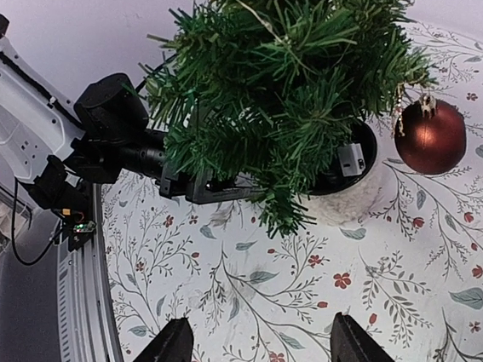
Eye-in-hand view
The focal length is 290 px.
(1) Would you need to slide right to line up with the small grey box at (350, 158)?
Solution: yes
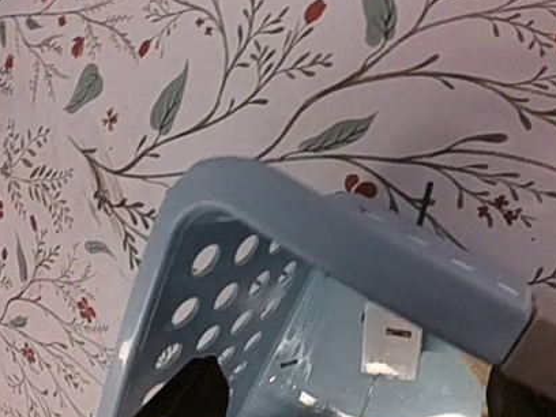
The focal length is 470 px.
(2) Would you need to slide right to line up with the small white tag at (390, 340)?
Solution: yes
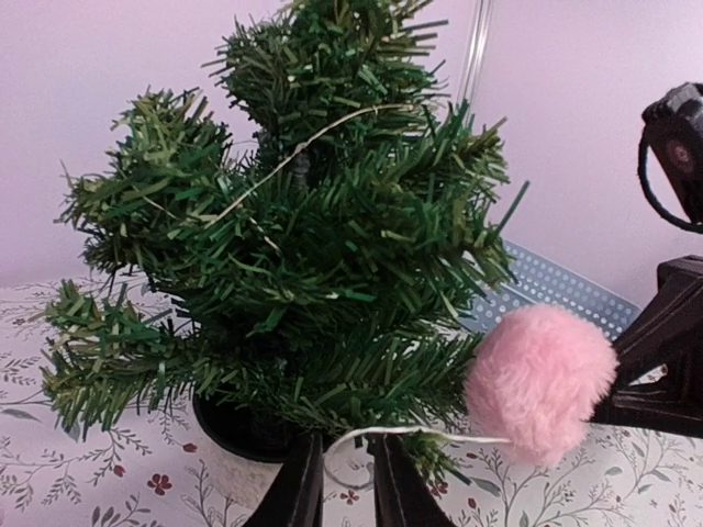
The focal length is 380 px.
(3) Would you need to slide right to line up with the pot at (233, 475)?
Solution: no
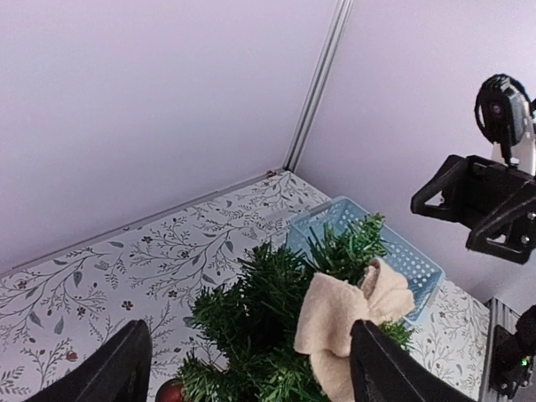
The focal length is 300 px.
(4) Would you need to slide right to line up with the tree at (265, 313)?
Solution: yes
